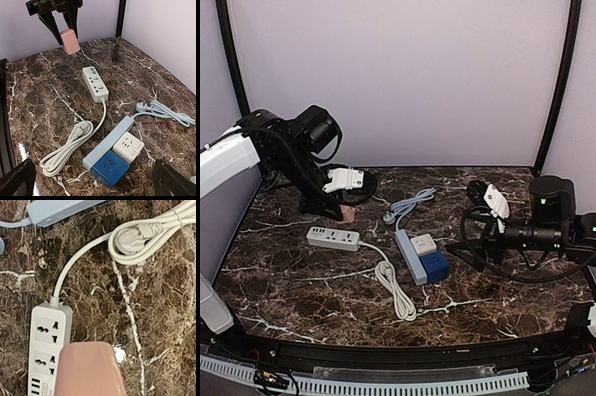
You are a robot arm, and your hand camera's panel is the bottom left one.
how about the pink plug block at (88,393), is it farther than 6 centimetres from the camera Yes.
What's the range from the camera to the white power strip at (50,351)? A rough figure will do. Around 31 centimetres.
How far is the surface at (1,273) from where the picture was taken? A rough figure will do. Around 34 centimetres.
